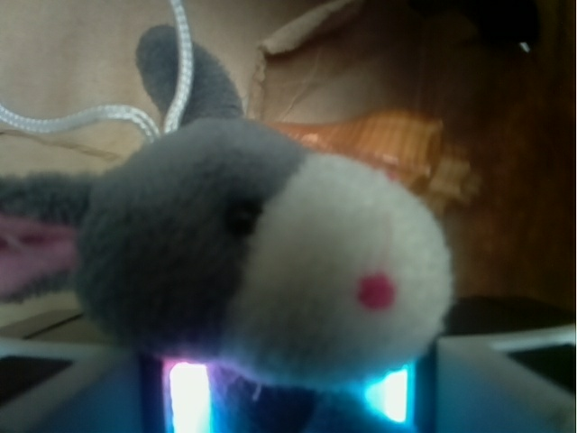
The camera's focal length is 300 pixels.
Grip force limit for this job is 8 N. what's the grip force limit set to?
8 N
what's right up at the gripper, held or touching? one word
Plush
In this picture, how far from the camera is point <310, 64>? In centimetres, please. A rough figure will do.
8 cm
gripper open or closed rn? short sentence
The gripper is open, with its jaws apart.
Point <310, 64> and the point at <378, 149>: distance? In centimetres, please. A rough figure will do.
4 cm
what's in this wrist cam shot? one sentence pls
A gray and white plush animal with a pink nose fills most of the view, with a white cord, some cardboard and an orange-brown object behind it.
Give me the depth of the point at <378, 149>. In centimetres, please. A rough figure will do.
6 cm
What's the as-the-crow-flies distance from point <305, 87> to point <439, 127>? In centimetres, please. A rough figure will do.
4 cm
